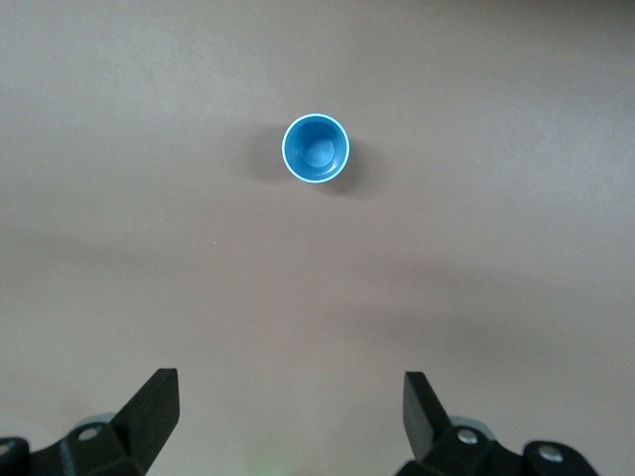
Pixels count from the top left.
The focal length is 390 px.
The depth at the point at (x=482, y=98) is 52.7 centimetres.
The distance between the camera and the point at (x=565, y=207) comes out to 55.5 centimetres.
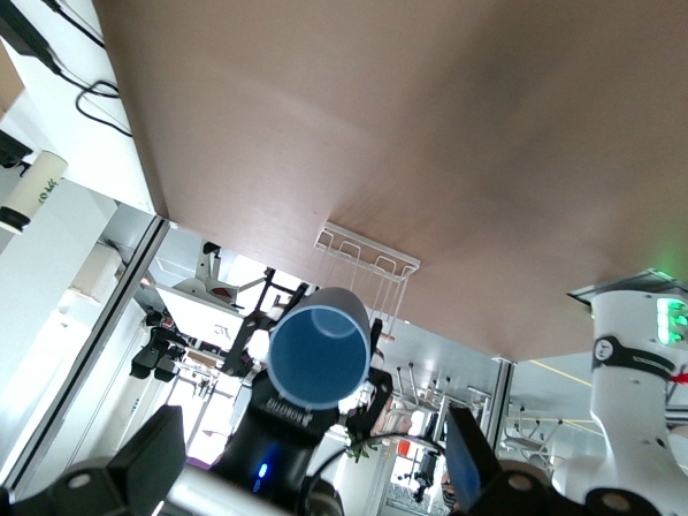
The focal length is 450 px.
The depth at the point at (x=506, y=379) is 147.9 centimetres.
The distance between the camera and the point at (x=264, y=179) comes out to 89.0 centimetres.
